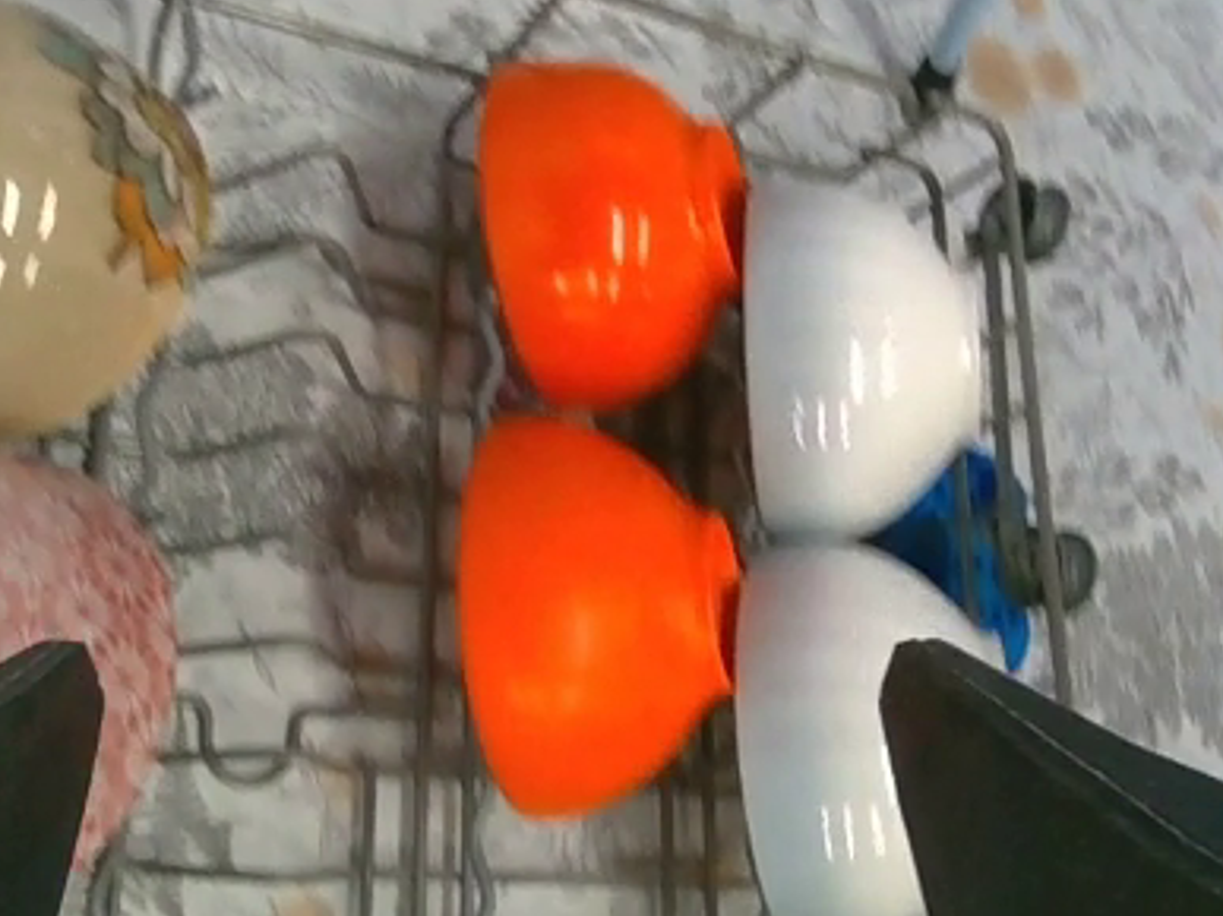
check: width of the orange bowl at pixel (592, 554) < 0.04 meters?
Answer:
No.
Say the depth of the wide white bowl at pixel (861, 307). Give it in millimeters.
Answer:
About 383 millimeters.
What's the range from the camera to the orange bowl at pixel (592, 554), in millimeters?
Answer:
About 340 millimeters.
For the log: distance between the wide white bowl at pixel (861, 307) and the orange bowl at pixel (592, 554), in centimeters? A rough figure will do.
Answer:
About 11 centimeters.
